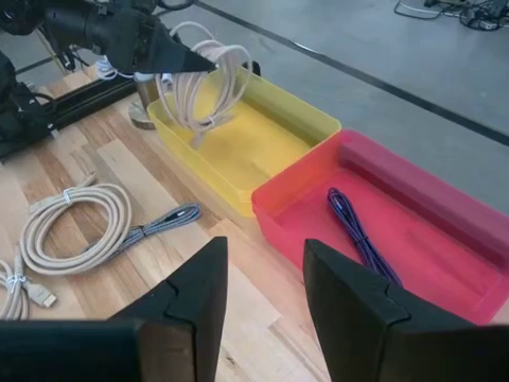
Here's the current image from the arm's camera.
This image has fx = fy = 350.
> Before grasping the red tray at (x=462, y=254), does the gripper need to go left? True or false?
false
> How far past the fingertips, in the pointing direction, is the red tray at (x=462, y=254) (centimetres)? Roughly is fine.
26
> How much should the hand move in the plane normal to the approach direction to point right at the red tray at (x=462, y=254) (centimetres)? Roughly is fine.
right 26; down 15
